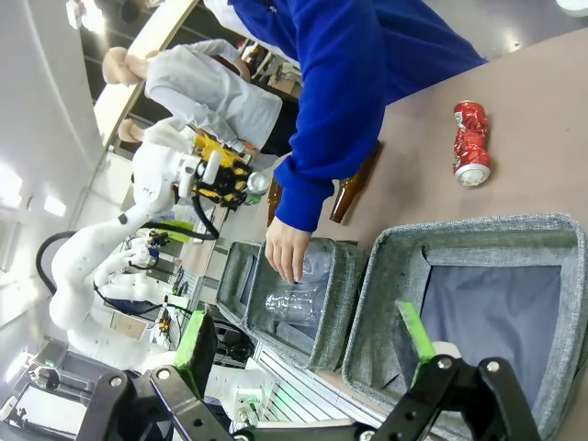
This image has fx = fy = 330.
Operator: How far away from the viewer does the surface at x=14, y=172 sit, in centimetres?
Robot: 229.3 centimetres
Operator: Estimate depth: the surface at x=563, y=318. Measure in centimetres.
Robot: 24.8 centimetres
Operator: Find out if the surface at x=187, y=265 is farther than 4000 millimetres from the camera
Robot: no
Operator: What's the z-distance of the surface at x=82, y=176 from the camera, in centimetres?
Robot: 465.6 centimetres
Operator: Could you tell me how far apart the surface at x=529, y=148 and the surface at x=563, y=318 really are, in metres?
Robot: 0.230 metres
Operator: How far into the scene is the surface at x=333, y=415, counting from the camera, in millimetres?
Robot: 696 millimetres
